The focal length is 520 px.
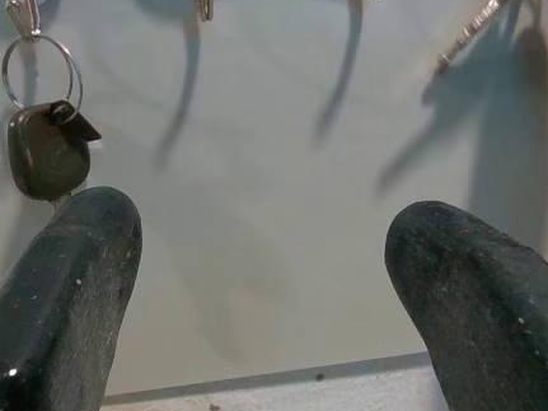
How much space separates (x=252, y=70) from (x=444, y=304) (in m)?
0.137

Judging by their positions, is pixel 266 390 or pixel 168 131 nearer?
pixel 168 131

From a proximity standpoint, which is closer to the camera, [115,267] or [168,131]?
[115,267]

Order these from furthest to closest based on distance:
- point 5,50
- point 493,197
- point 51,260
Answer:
1. point 493,197
2. point 5,50
3. point 51,260

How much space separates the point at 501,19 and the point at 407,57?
0.038m

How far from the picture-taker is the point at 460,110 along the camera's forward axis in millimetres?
218

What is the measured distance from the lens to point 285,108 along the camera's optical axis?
8.15 inches

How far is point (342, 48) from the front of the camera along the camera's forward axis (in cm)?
20.2

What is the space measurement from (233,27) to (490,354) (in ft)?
0.508

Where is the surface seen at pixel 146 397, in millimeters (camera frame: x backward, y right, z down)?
(-253, -62, 93)

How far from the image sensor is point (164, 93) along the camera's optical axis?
0.197 metres

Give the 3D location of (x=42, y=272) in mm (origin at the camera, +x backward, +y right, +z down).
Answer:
(-65, -30, 9)

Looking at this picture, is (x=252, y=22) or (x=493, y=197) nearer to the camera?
(x=252, y=22)

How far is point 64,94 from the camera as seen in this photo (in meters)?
0.190

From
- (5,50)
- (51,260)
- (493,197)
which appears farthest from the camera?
(493,197)

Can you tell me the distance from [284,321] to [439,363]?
162 mm

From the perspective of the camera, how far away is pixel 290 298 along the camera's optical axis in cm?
24.2

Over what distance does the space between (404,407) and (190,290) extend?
5.27 inches

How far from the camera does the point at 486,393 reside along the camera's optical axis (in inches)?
2.92

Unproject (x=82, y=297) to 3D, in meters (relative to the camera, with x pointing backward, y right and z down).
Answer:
(-0.065, -0.025, 0.012)

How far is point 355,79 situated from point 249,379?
5.95 inches

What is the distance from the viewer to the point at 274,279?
0.773 ft

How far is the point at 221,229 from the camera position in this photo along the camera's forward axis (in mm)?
221
